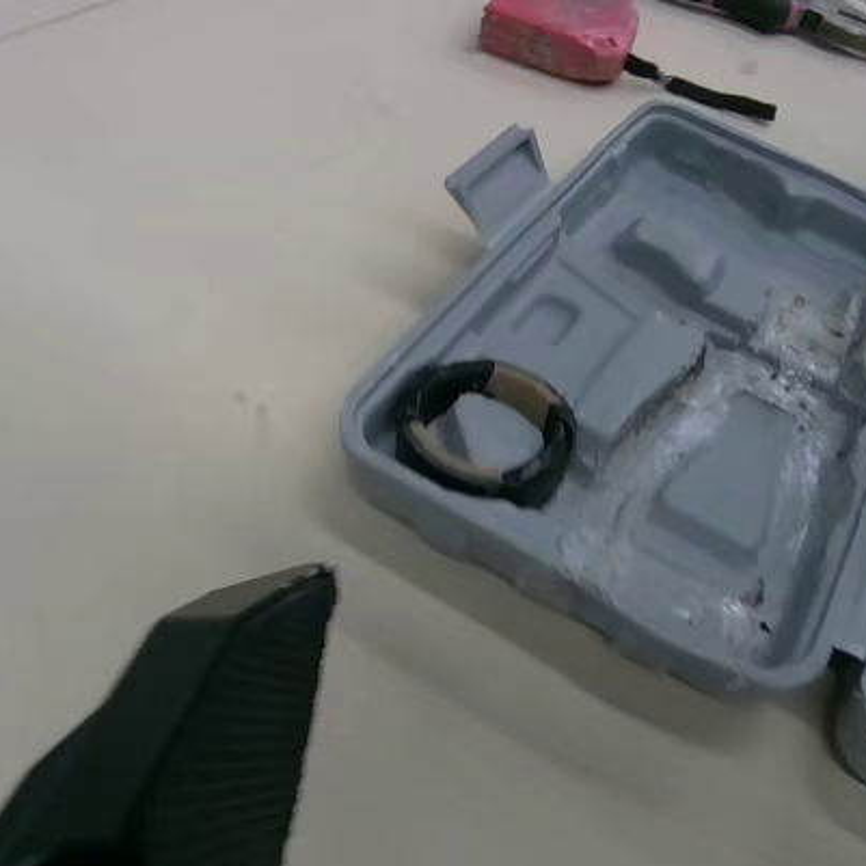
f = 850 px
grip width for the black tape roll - 1.7 inches.
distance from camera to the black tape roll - 8.1 inches.
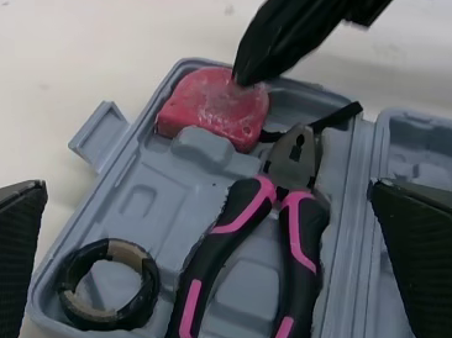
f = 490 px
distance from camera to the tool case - 9.9 inches.
